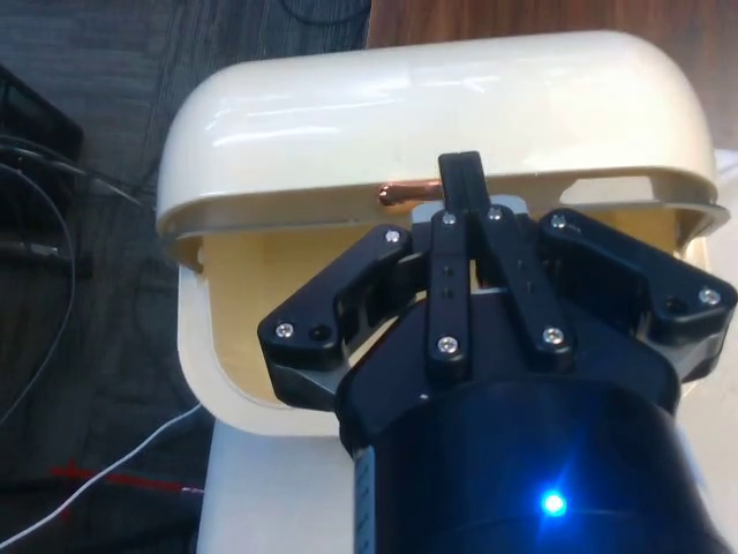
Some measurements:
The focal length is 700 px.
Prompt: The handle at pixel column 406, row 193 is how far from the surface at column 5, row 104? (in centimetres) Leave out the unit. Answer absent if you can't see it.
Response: 125.8

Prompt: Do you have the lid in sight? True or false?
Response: True

